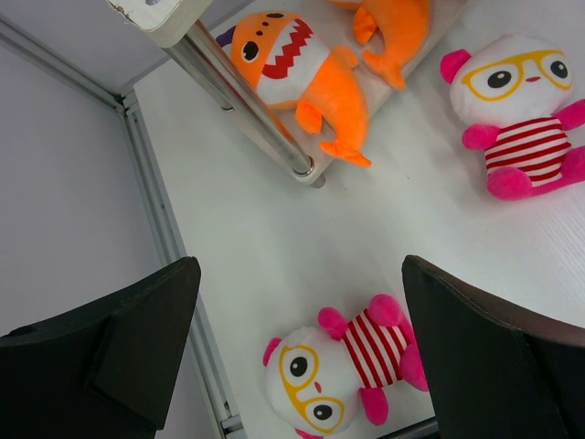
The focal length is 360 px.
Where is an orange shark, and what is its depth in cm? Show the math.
Pixel: (293, 70)
Edges: (241, 20), (367, 126)
Apparent size = √((367 - 241)² + (126 - 20)²) = 165 px
Physical size ≈ 19.1 cm
Distance from the camera = focal length × physical size / apparent size = 360 × 19.1 / 165 = 41.7 cm
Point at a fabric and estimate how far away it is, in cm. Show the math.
Pixel: (375, 347)
Edges: (361, 313), (393, 381)
Apparent size = √((393 - 361)² + (381 - 313)²) = 75 px
Physical size ≈ 8.0 cm
Distance from the camera = focal length × physical size / apparent size = 360 × 8.0 / 75 = 38.4 cm
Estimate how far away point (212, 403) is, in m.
0.524
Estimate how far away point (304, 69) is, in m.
0.397
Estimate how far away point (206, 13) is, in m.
0.643
